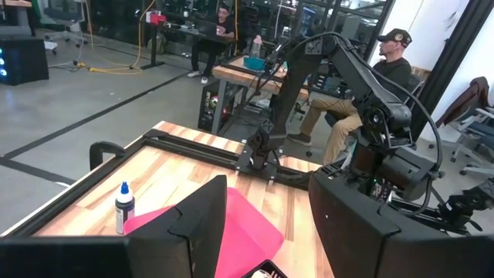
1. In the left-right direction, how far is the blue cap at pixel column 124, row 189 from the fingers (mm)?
left 246 millimeters
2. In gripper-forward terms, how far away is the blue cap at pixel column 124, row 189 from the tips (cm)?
approx. 31.3 centimeters
